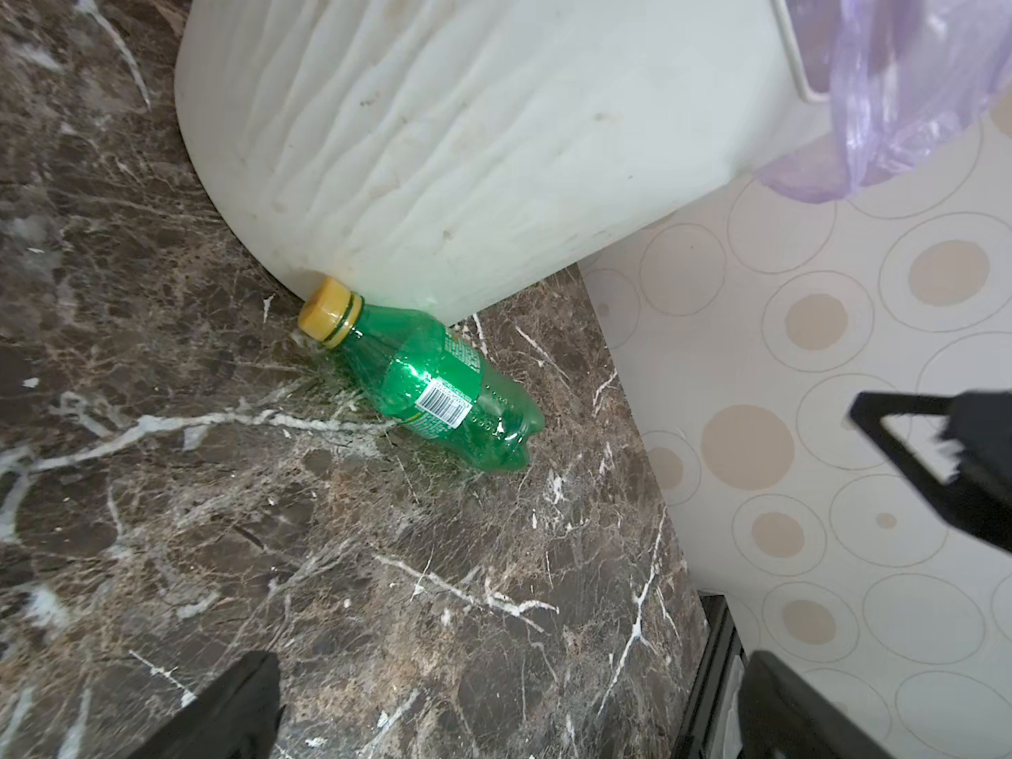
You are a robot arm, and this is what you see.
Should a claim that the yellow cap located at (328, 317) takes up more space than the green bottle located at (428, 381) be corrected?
Yes.

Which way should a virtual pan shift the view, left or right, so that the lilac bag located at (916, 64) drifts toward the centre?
Right.

